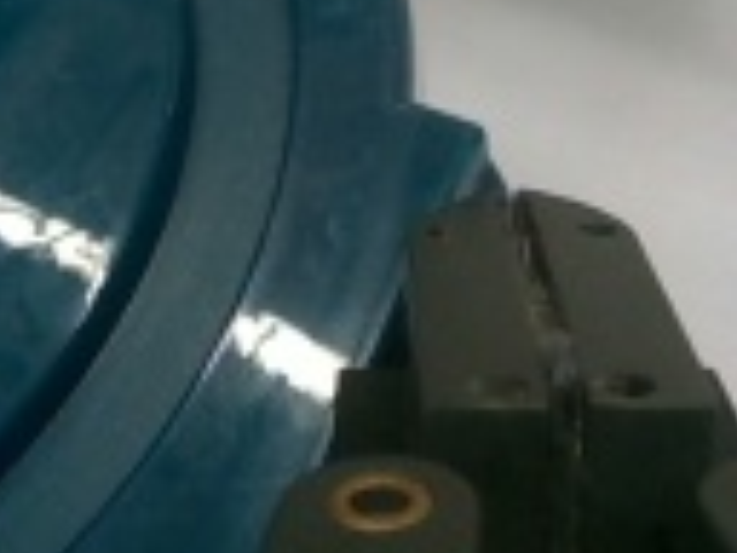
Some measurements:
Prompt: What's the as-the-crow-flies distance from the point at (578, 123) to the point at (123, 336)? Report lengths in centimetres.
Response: 10.3

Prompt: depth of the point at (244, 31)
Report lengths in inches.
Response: 4.6

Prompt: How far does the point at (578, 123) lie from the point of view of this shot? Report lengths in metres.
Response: 0.184

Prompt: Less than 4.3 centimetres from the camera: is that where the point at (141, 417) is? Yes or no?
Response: no

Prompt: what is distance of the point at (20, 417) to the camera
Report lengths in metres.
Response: 0.097

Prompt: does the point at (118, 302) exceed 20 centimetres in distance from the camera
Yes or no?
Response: no

